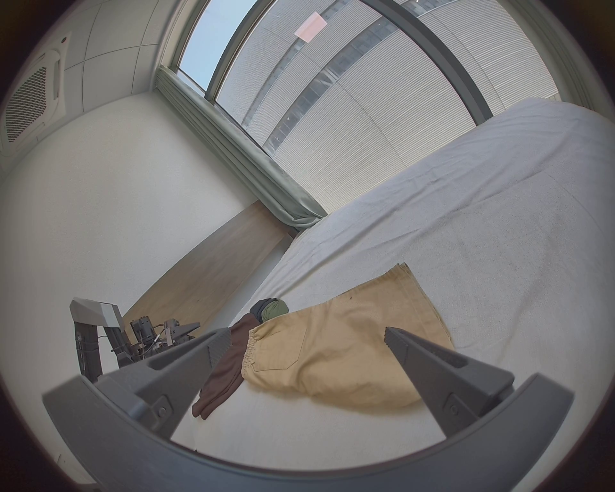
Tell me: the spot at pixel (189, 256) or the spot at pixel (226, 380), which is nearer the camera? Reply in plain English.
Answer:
The spot at pixel (226, 380), it seems.
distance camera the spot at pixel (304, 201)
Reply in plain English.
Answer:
Depth: 131.4 centimeters.
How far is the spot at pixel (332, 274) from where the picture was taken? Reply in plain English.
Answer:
I'd estimate 53.3 centimeters.
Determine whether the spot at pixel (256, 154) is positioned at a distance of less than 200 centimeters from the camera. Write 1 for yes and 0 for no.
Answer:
1
